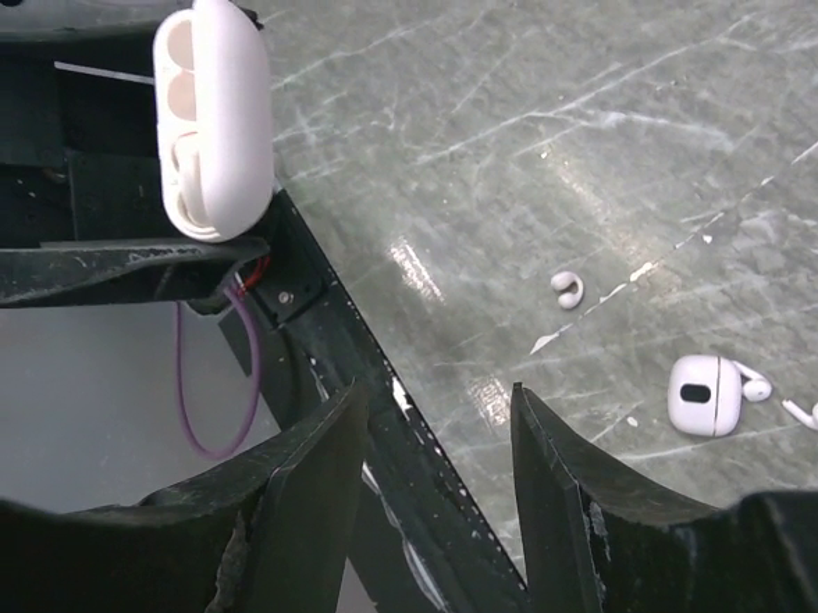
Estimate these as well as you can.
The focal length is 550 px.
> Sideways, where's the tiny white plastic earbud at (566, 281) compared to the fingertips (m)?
Right 0.088m.
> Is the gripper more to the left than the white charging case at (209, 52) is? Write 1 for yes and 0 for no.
0
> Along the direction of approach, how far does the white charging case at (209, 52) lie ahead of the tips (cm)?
6.6cm.
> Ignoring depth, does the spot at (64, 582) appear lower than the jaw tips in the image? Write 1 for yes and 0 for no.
1.
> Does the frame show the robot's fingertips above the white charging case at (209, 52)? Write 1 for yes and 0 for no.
0.
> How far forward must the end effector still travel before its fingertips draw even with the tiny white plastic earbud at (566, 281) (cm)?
21.4cm.
